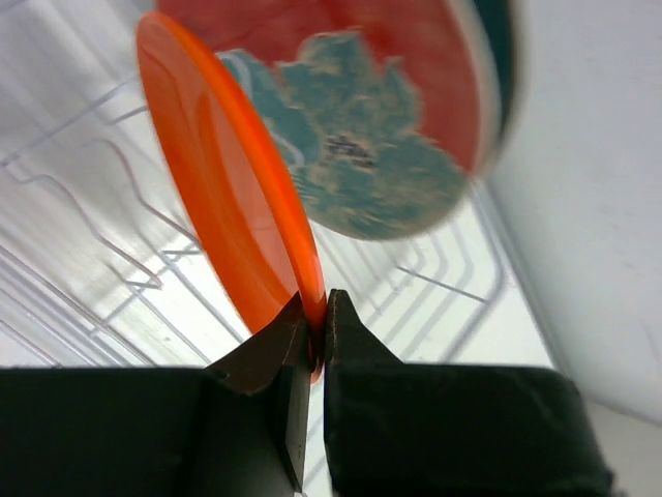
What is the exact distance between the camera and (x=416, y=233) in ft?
0.84

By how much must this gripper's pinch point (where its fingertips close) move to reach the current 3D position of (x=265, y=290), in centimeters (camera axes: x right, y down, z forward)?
(-2.7, 0.1, 4.6)

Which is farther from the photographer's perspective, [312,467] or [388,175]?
[312,467]

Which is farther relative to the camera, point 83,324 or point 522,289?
point 522,289

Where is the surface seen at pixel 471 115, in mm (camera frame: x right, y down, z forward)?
(61, -62, 179)

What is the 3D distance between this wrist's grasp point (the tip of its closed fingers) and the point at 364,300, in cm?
29.5

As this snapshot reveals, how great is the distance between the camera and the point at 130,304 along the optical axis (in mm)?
303

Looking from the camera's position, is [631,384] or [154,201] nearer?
[154,201]

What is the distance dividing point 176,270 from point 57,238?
0.08 meters

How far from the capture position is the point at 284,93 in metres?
0.25

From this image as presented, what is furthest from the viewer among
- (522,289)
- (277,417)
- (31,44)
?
(522,289)

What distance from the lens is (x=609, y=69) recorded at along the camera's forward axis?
374 mm

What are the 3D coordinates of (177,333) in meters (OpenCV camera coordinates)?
(-0.126, 0.064, 0.324)

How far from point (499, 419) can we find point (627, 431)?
1.08 meters

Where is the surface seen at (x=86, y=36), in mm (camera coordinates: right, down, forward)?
(-161, -141, 259)

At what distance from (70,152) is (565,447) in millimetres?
315

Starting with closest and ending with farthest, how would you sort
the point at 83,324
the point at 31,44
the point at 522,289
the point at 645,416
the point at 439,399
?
the point at 439,399, the point at 31,44, the point at 83,324, the point at 522,289, the point at 645,416

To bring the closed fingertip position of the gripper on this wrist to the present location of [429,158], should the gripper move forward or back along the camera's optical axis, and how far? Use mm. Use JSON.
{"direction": "forward", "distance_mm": 67}

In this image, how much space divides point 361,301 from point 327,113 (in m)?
0.24

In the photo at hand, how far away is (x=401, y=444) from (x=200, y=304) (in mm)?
327

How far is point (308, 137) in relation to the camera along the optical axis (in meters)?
0.27

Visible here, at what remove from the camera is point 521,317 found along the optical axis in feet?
2.11

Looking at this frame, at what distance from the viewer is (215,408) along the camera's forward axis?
0.04 meters

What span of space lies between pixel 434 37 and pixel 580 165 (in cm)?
39.2

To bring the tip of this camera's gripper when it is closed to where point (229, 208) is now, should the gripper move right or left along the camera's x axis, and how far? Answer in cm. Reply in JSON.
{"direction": "left", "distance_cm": 4.3}

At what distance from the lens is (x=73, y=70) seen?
25.9 centimetres

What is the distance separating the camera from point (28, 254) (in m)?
0.26
